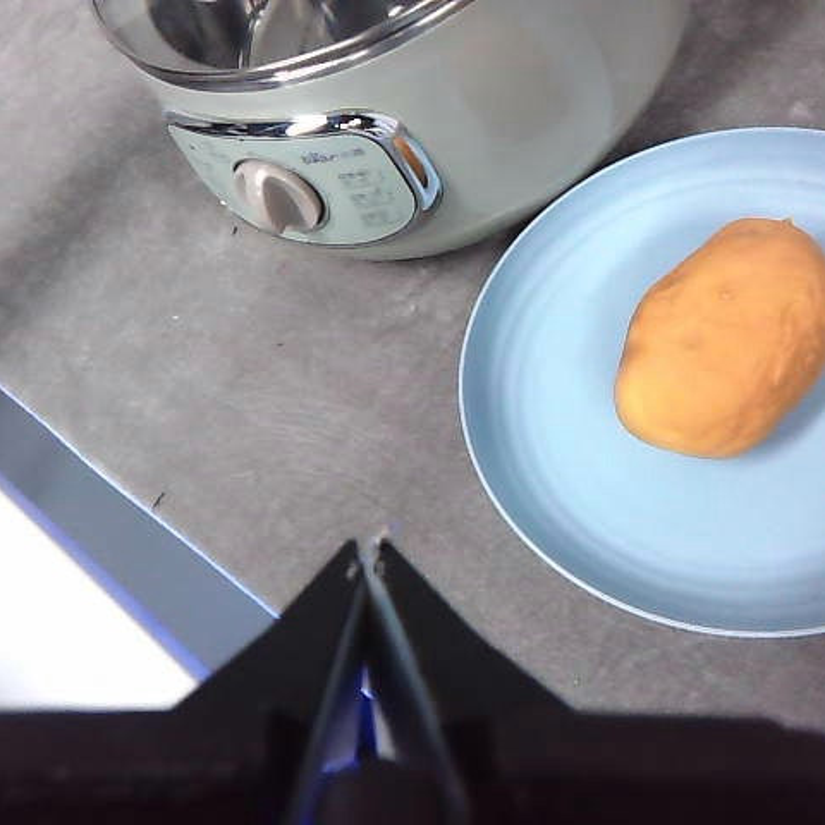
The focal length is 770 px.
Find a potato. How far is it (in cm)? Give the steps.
Pixel: (731, 337)
Edges: (638, 438), (818, 244)
Size in pixels = sqrt((818 - 638)^2 + (438 - 244)^2) = 265 px
Real size: about 8.9 cm
Depth = focal length * real size / size in pixels = 770 * 8.9 / 265 = 25.9 cm
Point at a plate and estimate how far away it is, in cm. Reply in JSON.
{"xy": [561, 466], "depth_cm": 31.5}
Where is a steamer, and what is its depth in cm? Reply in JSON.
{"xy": [526, 121], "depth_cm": 29.9}
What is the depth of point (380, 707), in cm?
10.9
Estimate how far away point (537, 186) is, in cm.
32.9
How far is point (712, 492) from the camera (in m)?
0.29
